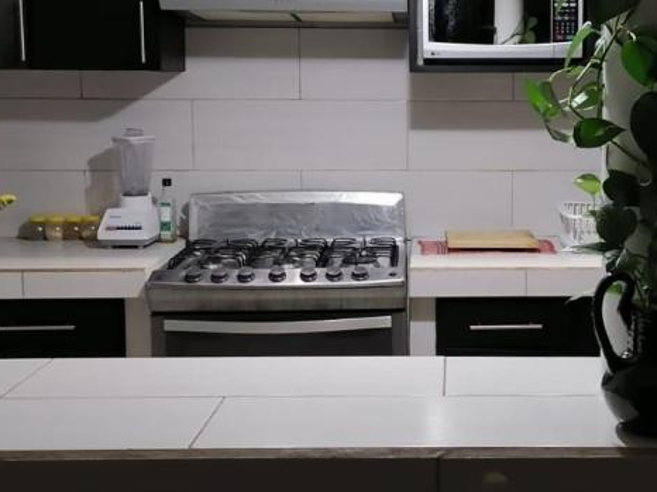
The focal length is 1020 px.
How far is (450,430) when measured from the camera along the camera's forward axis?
1608 millimetres

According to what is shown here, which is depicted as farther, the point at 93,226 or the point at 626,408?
the point at 93,226

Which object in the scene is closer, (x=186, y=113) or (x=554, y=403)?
(x=554, y=403)

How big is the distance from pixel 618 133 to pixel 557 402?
1.60ft

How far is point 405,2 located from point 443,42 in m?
0.18

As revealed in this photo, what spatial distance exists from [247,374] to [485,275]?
1359mm

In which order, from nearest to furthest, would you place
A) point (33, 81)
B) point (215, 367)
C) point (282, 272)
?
point (215, 367) < point (282, 272) < point (33, 81)

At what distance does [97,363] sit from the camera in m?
2.03

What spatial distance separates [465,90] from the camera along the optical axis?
11.8 feet

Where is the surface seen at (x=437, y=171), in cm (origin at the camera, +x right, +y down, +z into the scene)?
(40, -27, 367)

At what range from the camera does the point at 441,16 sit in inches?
126

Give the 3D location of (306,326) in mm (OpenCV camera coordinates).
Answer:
(-59, 236, 3081)

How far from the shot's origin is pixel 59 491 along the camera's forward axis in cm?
159

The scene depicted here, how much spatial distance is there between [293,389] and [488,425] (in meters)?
0.38

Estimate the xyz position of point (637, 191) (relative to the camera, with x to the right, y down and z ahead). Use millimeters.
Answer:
(454, -80, 1453)

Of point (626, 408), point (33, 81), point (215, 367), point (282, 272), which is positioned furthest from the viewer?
point (33, 81)

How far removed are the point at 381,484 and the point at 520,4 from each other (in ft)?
6.69

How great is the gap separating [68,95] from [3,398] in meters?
2.06

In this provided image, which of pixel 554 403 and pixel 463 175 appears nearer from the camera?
pixel 554 403

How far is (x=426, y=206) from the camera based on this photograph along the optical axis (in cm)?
370

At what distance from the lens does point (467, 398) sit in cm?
175

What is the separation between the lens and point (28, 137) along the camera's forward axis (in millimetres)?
3744

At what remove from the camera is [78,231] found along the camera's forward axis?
12.0 feet
